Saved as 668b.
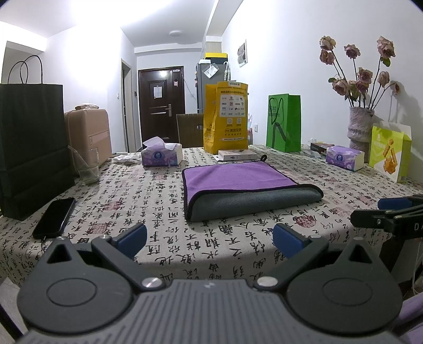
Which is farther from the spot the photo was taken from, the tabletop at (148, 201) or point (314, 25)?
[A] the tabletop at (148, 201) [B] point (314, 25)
B
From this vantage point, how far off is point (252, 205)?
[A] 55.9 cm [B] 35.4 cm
B
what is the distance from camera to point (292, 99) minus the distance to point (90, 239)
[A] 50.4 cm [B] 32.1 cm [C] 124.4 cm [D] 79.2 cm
A
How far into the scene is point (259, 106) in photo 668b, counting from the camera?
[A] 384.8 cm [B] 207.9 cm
B
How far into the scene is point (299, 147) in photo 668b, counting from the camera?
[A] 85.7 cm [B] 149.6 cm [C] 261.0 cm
A
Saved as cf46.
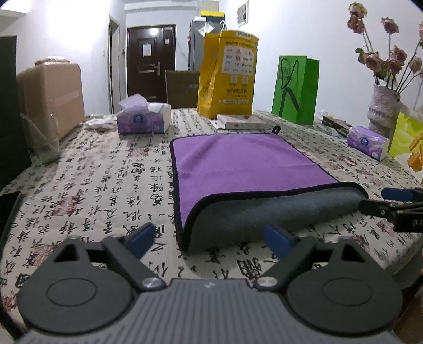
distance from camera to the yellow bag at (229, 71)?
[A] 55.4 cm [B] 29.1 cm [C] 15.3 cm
A
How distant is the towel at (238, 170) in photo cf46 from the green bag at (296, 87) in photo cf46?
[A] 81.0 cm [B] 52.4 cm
B
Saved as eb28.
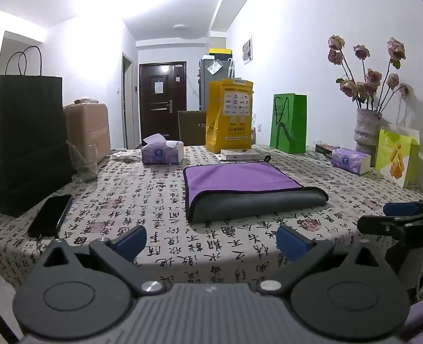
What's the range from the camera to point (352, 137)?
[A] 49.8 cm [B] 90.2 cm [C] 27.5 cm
B
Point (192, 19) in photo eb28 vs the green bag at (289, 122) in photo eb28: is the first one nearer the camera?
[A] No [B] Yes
A
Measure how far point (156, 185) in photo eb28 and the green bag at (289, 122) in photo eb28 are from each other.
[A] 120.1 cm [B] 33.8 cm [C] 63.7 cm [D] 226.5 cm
C
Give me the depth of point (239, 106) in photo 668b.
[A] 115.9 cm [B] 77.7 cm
B
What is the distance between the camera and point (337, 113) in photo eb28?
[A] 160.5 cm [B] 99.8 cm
B
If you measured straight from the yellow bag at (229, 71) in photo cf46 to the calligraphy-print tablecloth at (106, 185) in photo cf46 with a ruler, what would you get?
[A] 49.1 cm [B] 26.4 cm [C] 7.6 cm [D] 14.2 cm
A
